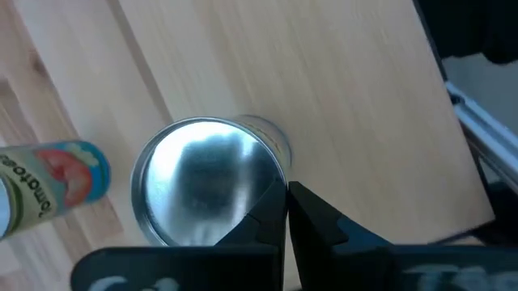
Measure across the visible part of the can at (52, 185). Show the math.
Real size ≈ 6.1 cm
Edge pixels: (48, 143), (56, 215)
Size in pixels = √((56 − 48)² + (215 − 143)²) = 72 px
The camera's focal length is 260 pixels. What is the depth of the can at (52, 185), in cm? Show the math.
Depth = focal length × real size / size in pixels = 260 × 6.1 / 72 = 22.0 cm
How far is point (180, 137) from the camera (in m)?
0.116
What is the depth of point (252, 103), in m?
0.197
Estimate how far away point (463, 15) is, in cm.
39.7
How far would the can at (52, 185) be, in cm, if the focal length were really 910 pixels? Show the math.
Depth = focal length × real size / size in pixels = 910 × 6.1 / 72 = 77.1 cm
